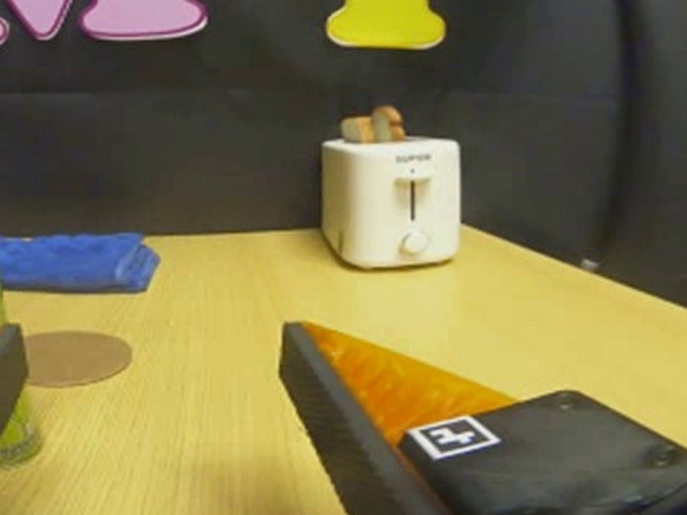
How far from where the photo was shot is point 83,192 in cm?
59.9

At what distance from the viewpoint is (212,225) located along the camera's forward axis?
0.675 meters

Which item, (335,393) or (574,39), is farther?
(574,39)

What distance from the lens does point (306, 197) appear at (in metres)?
0.697

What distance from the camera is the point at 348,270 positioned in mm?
551

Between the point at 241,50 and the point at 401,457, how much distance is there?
60.0 cm

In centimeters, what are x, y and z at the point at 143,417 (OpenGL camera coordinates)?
(-10.2, -10.7, -26.4)

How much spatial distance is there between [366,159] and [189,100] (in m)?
0.259

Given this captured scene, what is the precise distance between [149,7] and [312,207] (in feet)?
1.216

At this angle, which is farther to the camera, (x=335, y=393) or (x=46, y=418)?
(x=46, y=418)

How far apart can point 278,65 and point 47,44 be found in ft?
0.976

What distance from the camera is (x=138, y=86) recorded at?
1.833 feet

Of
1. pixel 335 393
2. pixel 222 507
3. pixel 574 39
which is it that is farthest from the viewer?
pixel 574 39

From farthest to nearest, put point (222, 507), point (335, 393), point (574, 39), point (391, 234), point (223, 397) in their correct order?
point (574, 39)
point (391, 234)
point (223, 397)
point (222, 507)
point (335, 393)

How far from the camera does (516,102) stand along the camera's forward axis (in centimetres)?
69.9

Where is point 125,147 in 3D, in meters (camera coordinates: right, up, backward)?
(-0.272, 0.155, -0.590)

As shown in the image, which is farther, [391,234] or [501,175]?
[501,175]

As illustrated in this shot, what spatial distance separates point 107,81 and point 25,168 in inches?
6.87

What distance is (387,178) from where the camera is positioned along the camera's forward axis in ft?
1.603

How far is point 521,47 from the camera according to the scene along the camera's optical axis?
66.9cm

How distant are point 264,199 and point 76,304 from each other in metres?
0.324

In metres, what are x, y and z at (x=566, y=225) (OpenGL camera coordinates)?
(0.386, 0.038, -0.824)

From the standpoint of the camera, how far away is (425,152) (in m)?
0.486
